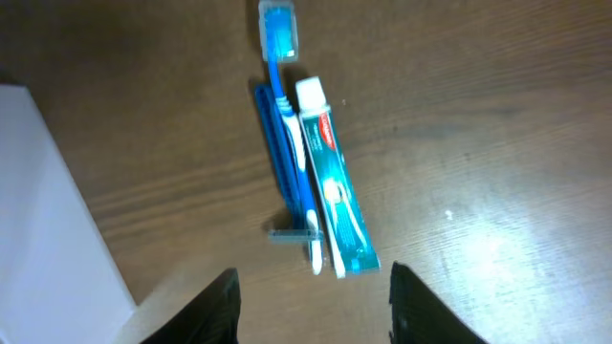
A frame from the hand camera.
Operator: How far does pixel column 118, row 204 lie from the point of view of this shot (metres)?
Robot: 0.240 meters
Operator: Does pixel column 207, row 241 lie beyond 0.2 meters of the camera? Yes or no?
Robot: yes
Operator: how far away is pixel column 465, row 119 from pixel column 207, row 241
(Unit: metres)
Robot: 0.214 meters
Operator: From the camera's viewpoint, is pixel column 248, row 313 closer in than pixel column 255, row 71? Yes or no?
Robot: no
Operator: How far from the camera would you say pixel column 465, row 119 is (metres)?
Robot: 0.221 meters
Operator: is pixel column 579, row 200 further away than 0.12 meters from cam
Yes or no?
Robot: yes
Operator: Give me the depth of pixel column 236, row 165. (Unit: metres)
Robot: 0.232 meters
